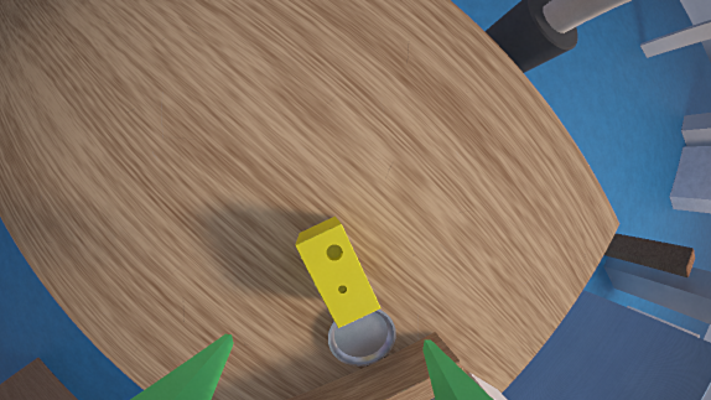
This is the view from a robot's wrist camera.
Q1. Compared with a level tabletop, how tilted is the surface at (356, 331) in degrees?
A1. 0°.

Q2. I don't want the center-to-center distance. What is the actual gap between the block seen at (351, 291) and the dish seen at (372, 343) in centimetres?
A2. 1.2 cm.

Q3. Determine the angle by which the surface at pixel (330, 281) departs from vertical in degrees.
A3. 90°.

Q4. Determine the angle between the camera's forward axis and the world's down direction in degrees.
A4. 8°.

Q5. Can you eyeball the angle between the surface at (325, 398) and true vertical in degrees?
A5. 0°.

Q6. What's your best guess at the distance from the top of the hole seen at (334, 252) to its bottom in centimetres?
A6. 0.8 cm.

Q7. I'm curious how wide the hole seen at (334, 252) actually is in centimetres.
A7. 1.2 cm.

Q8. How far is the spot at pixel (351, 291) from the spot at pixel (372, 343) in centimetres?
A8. 10.3 cm.

